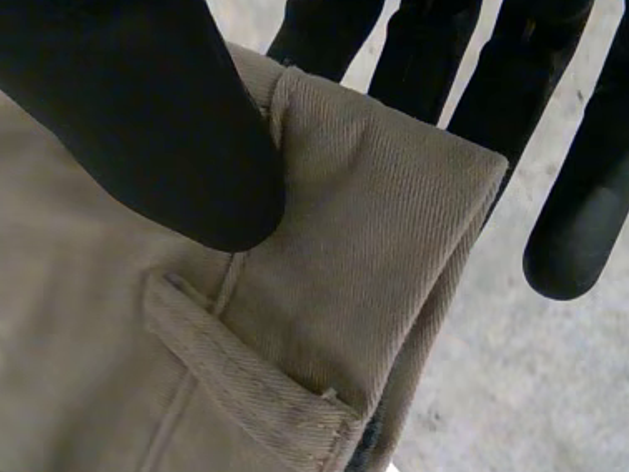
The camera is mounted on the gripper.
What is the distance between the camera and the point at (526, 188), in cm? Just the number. 68
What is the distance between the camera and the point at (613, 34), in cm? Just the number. 64
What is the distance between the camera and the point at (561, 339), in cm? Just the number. 66
